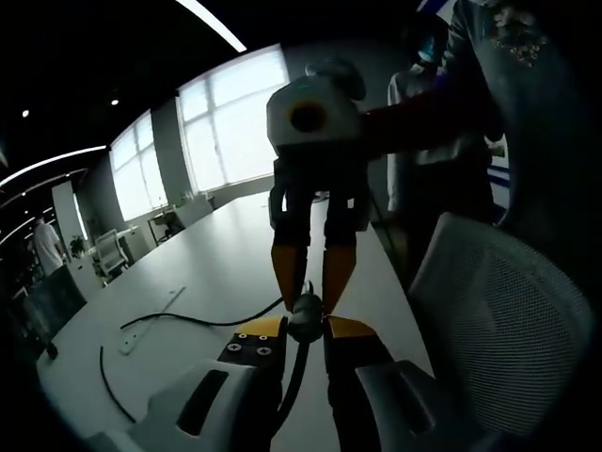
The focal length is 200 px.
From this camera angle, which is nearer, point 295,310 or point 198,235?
point 295,310

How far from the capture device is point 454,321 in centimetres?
20.3

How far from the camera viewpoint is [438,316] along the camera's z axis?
9.32 inches

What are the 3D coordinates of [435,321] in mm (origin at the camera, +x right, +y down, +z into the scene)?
(206, 148, 241)

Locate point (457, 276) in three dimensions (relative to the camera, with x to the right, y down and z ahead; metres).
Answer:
(0.220, 0.069, 0.219)

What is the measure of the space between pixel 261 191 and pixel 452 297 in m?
2.53

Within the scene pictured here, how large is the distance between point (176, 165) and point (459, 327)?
11.754 feet

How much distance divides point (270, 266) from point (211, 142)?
2.68 m

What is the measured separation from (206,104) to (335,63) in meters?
3.11

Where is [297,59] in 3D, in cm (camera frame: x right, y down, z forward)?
(-8.7, -211.7, 184.9)

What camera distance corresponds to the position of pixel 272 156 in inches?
95.42

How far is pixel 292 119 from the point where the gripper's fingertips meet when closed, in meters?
0.14

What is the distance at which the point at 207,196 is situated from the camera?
8.990ft

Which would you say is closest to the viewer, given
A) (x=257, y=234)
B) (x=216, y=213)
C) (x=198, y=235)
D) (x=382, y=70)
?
(x=257, y=234)

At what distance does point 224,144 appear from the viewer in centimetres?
246.6

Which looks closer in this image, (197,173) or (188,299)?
(188,299)

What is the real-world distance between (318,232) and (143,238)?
3616mm

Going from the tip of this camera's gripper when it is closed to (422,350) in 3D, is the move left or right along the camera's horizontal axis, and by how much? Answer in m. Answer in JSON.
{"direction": "right", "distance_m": 0.164}

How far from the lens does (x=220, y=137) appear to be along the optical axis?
7.980ft

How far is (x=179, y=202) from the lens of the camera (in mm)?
2897

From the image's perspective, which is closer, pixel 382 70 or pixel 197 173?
pixel 382 70

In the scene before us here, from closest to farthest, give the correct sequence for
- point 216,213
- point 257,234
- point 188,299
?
point 188,299
point 257,234
point 216,213

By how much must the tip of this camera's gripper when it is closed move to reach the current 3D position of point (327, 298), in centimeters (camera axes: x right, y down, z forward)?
(1.2, -1.3, 0.9)

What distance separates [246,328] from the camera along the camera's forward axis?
0.09 meters

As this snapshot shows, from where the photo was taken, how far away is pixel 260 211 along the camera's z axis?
4.080ft

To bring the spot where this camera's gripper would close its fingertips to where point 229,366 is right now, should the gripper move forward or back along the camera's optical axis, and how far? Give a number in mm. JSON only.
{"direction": "back", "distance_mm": 61}

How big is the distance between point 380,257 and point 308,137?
1.302ft
